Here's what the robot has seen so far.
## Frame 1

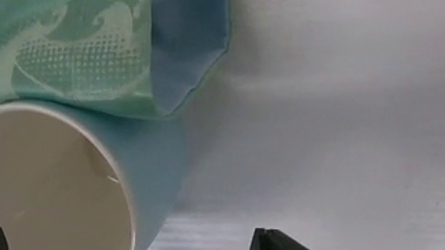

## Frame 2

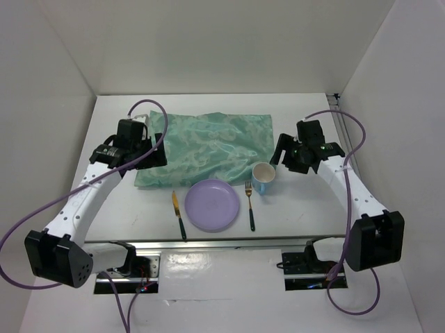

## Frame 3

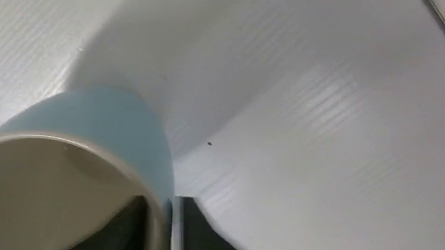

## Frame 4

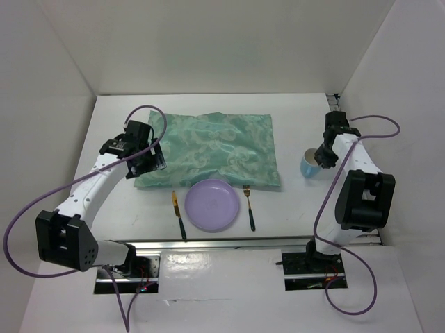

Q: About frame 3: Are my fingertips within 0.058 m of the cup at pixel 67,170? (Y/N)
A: N
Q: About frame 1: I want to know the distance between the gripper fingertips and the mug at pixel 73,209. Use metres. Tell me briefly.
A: The gap is 0.097 m.
